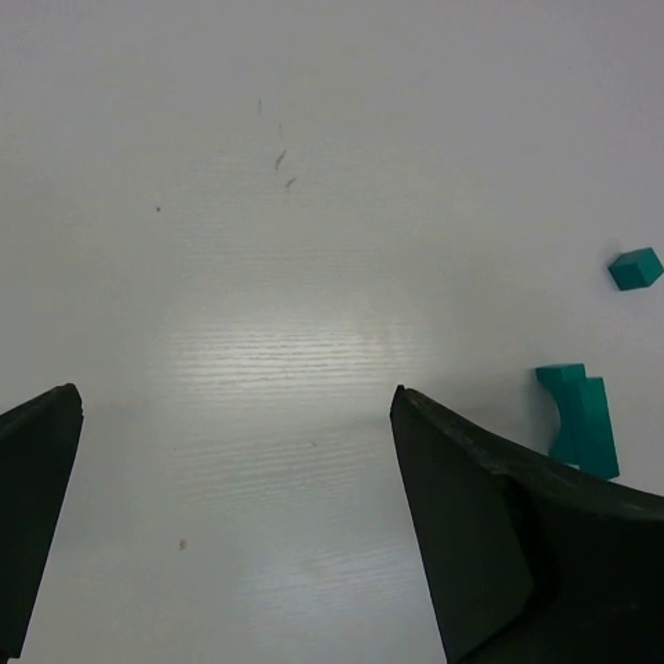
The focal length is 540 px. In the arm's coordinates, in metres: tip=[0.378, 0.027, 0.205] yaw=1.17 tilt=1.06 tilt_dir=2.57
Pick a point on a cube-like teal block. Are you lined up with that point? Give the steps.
Cube-like teal block: at (638, 269)
Spot straight below the gripper: (156, 412)
Offset right in the image: about 0.390 m
Offset up in the image: about 0.114 m
Image right, in the arm's axes = (cos(yaw), sin(yaw)) = (cos(1.17), sin(1.17)) = (0.390, 0.921)
Image up, in the arm's axes = (-sin(yaw), cos(yaw)) = (-0.921, 0.390)
Move = offset right * image right + offset up * image up = 0.390 * (0.390, 0.921) + 0.114 * (-0.921, 0.390) = (0.047, 0.404) m
Goal = tip + move = (0.378, 0.027) + (0.047, 0.404) = (0.425, 0.431) m
Distance to move = sqrt(0.047^2 + 0.404^2) = 0.407 m
Lined up (within 0.02 m)? 0.407 >= 0.02, so no
